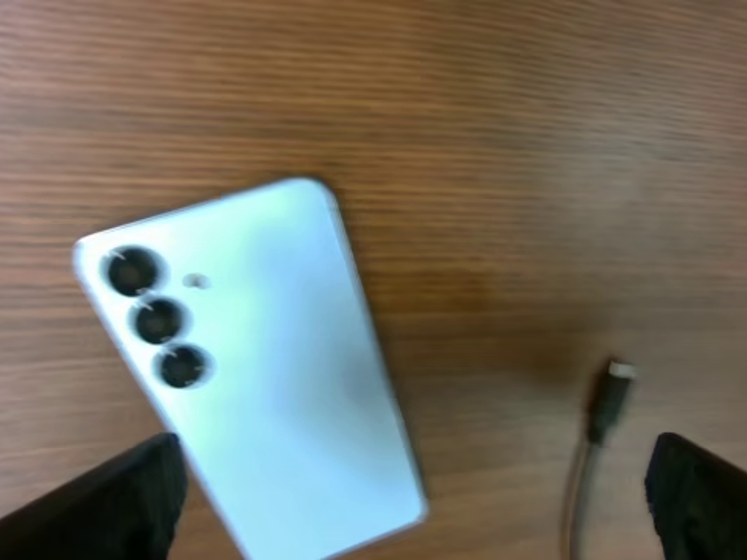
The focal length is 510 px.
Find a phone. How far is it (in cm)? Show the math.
Position in the image: (221, 282)
Opposite edges: (158, 411), (377, 344)
Size in pixels = √((377 − 158)² + (411 − 344)²) = 229 px
Physical size ≈ 7.1 cm
Distance from the camera = focal length × physical size / size in pixels = 510 × 7.1 / 229 = 15.8 cm
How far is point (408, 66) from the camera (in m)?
0.14
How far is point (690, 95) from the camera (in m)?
0.17
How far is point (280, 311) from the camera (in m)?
0.16
